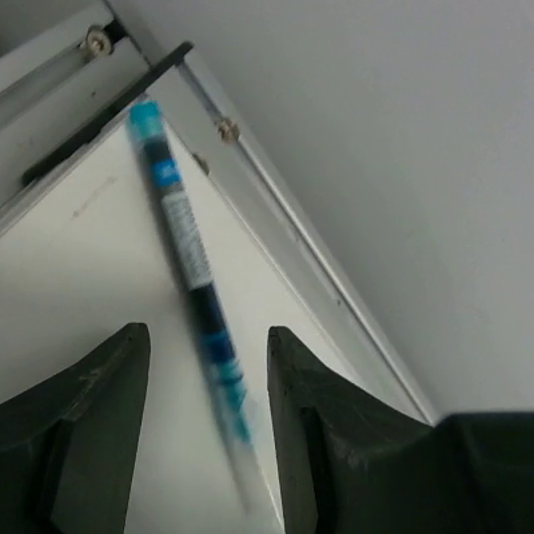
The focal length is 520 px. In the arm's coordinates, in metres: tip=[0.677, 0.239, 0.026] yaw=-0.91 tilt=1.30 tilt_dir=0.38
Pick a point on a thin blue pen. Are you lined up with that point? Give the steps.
Thin blue pen: at (184, 247)
Spot straight below the gripper: (168, 342)
Offset right in the picture ~ 0.002 m
Offset up in the picture ~ 0.030 m
Picture right, in the arm's axes = (cos(yaw), sin(yaw)) = (cos(-0.91), sin(-0.91)) = (0.614, -0.790)
Picture up, in the arm's axes = (-sin(yaw), cos(yaw)) = (0.790, 0.614)
Move = offset right * picture right + offset up * picture up = 0.002 * (0.614, -0.790) + 0.030 * (0.790, 0.614) = (0.025, 0.017) m
Target = tip + move = (0.677, 0.239) + (0.025, 0.017) = (0.702, 0.256) m
Distance to move = sqrt(0.025**2 + 0.017**2) = 0.030 m
Lined up (within 0.02 m)? 0.030 >= 0.02, so no
